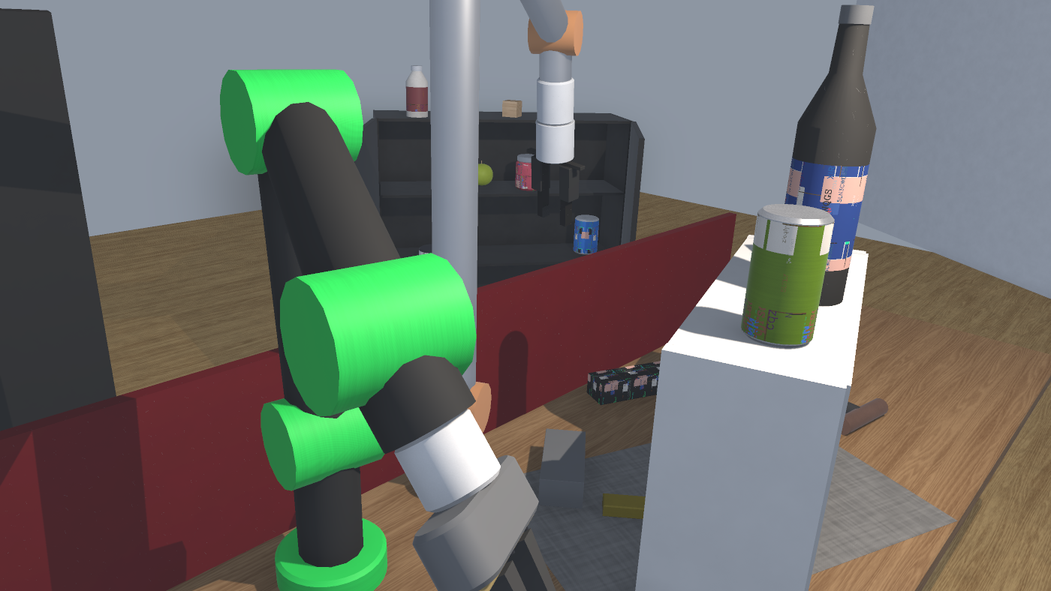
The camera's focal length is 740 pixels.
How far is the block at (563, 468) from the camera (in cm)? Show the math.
True size ≈ 5.4 cm
Edge pixels: (541, 466), (584, 470)
Apparent size = √((584 - 541)² + (470 - 466)²) = 43 px
Distance from the camera = focal length · true size / apparent size = 740 · 5.4 / 43 = 92.9 cm
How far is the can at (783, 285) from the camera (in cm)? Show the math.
True size ≈ 12.9 cm
Edge pixels: (774, 346), (797, 205)
Apparent size = √((797 - 774)² + (346 - 205)²) = 143 px
Distance from the camera = focal length · true size / apparent size = 740 · 12.9 / 143 = 66.8 cm
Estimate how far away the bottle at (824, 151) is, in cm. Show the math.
True size ≈ 7.4 cm
Edge pixels: (794, 146), (869, 160)
Apparent size = √((869 - 794)² + (160 - 146)²) = 76 px
Distance from the camera = focal length · true size / apparent size = 740 · 7.4 / 76 = 72.1 cm
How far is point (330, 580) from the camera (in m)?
0.729
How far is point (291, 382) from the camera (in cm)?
68.6
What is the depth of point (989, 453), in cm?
107.0
